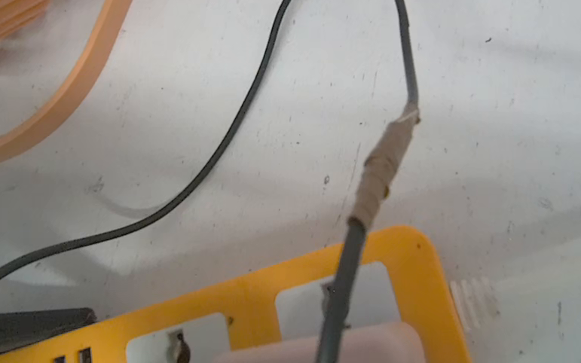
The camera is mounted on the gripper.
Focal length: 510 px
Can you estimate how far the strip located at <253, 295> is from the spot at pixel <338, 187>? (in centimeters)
4.8
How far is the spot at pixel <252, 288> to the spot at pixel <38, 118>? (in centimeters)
11.2
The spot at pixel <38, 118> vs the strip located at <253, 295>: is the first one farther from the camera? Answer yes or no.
yes
